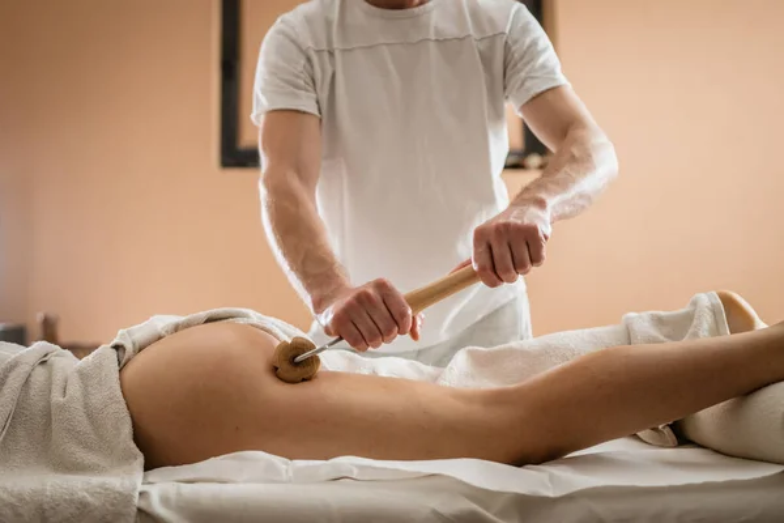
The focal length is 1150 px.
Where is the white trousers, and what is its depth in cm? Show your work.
Position in the image: (476, 334)
Endpoints: (362, 354), (529, 315)
Span in the image = √((529 - 362)² + (354 - 315)²) = 171 px
Actual span ≈ 29.4 cm
Depth = focal length · actual span / span in the image = 1150 · 29.4 / 171 = 197.7 cm
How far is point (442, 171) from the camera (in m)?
2.013
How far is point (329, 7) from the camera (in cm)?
204.8
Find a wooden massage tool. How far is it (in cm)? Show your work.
Position in the image: (306, 352)
Endpoints: (275, 373), (476, 273)
Span in the image = √((476 - 275)² + (373 - 273)²) = 225 px
Actual span ≈ 27.8 cm
Depth = focal length · actual span / span in the image = 1150 · 27.8 / 225 = 142.1 cm
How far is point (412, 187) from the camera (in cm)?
201.0
